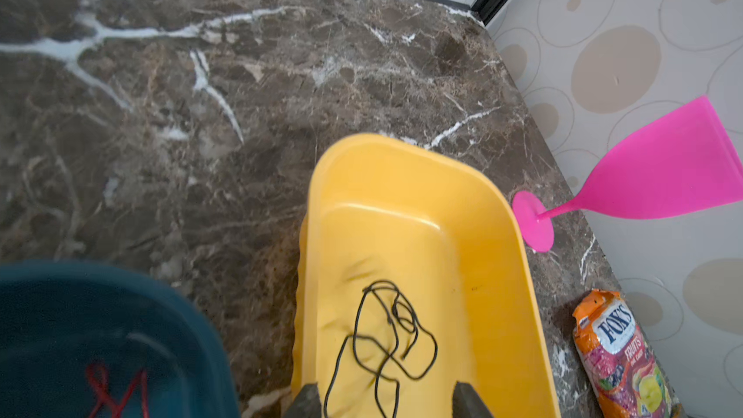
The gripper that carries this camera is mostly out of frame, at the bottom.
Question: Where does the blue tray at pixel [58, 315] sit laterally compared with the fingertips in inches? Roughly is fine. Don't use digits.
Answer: Five inches to the left

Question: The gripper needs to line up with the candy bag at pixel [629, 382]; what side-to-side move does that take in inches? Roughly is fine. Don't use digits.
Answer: Ten inches to the right

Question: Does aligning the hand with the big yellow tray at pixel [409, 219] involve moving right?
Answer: Yep

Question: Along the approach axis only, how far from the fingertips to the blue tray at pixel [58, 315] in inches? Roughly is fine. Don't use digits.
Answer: One inch

